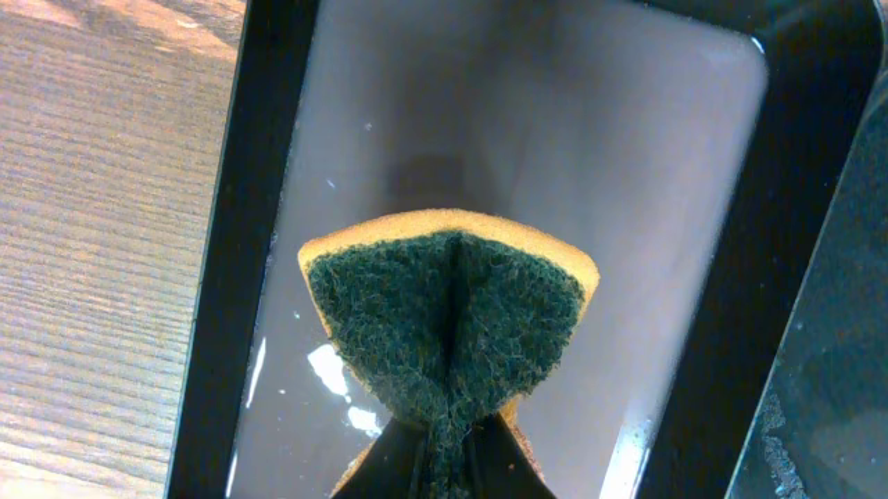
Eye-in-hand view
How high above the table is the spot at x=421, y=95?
It's 0 mm up.

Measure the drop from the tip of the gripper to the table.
The drop is 87 mm.

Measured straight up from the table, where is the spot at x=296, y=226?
Its height is 0 mm.

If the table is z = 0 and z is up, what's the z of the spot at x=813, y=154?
Its height is 26 mm.

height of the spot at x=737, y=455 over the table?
Its height is 37 mm.

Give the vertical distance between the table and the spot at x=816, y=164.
It's 28 mm up.

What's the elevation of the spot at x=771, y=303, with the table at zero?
Its height is 30 mm.

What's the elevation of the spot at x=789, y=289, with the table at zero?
It's 35 mm up.

